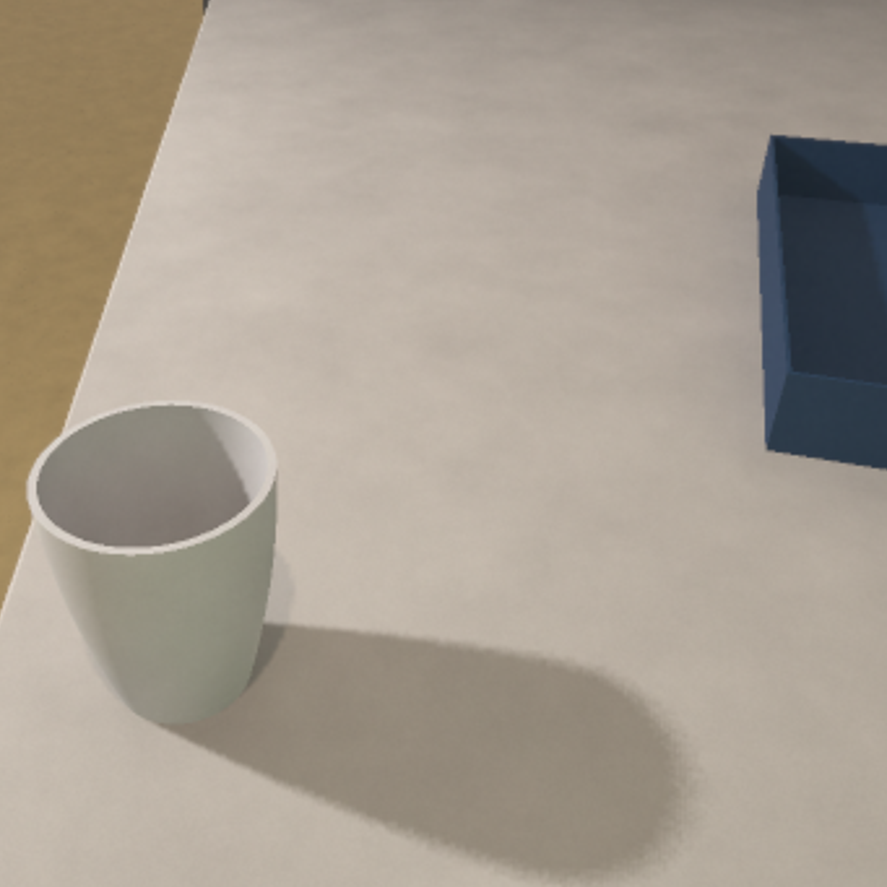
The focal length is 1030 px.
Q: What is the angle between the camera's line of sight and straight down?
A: 53°
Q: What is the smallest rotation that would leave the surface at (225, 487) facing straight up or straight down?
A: 84°
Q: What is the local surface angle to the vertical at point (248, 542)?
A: 3°
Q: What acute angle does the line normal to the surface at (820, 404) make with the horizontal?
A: 0°
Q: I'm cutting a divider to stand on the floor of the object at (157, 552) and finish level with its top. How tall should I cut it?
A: 6.5 cm
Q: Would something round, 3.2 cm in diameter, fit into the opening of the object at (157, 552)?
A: Yes
